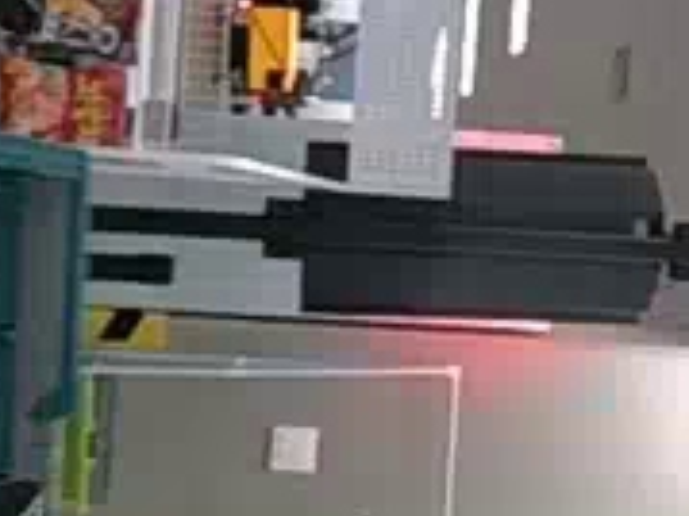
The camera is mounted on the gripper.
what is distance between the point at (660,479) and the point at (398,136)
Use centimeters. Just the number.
141.9
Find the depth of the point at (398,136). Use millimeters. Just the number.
1575
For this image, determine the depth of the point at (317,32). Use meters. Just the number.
8.897
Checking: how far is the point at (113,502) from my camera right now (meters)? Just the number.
2.331
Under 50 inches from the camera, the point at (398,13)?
No
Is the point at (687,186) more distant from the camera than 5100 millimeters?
No
